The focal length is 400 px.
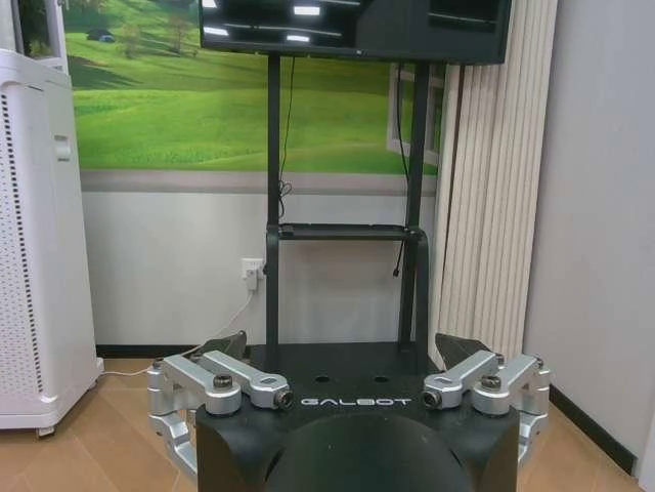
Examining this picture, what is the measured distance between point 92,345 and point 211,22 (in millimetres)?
1124

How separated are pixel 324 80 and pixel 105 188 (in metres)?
0.920

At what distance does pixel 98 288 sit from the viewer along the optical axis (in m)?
1.590

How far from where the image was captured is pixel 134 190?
4.995 ft

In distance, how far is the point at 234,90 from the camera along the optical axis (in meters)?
1.470

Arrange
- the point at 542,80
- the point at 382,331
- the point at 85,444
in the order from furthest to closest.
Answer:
the point at 382,331
the point at 542,80
the point at 85,444

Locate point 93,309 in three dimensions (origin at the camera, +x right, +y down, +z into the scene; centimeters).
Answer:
(-92.9, 24.4, 161.2)

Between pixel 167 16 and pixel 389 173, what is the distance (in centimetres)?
97.9

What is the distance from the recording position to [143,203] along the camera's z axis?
5.039 ft

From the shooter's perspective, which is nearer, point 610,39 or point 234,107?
point 610,39

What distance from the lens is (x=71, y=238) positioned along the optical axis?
48.10 inches

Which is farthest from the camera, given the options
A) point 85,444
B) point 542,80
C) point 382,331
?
point 382,331

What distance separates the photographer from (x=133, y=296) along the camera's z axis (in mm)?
1613

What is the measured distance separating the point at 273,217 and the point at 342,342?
23.71 inches

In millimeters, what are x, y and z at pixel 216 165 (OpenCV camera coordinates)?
(-405, -317, 1522)

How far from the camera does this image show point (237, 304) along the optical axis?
1644mm

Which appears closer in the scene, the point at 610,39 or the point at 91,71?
the point at 610,39

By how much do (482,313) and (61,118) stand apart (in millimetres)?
1570

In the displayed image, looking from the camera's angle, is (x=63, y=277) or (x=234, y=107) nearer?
(x=63, y=277)

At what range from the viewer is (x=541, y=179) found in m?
1.496

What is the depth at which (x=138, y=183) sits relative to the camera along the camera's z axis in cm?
151.9

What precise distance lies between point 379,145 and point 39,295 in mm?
1208

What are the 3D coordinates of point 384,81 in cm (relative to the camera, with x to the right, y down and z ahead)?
(22.9, -62.5, 149.3)
